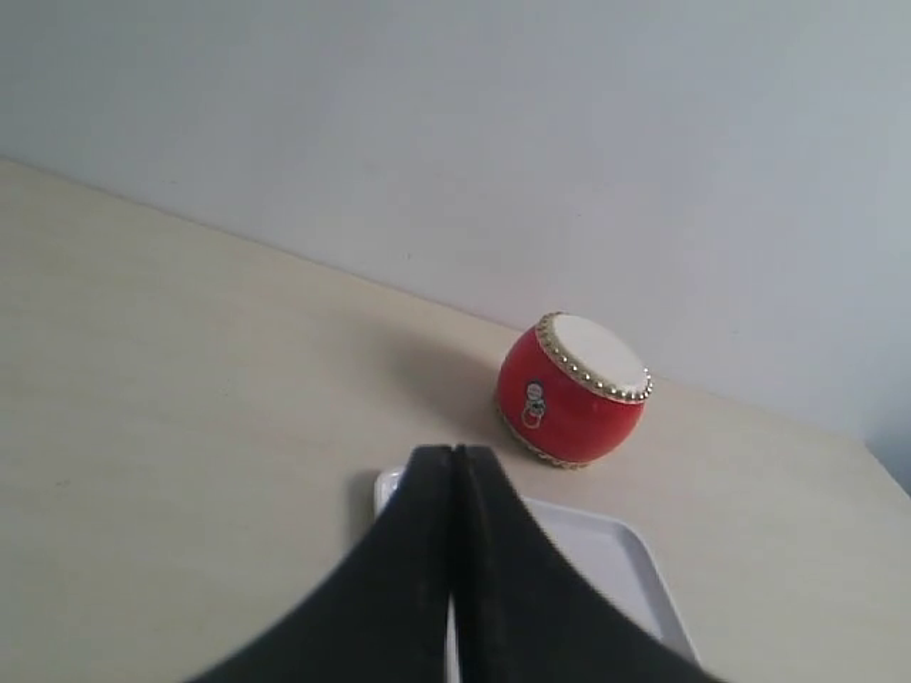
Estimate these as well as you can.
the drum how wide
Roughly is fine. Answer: 133 mm
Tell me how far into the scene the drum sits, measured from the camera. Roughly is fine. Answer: 605 mm
